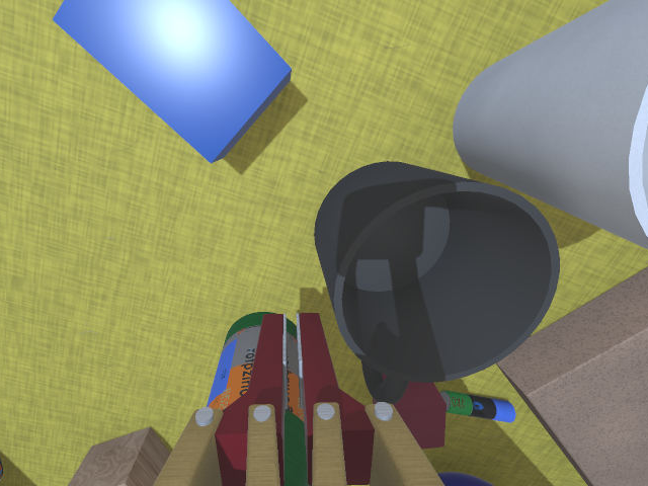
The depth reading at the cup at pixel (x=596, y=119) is 8.7 cm.
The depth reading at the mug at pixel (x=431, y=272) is 19.4 cm.
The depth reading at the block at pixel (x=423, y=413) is 19.4 cm.
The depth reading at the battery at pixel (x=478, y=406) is 23.0 cm.
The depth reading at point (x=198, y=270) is 18.2 cm.
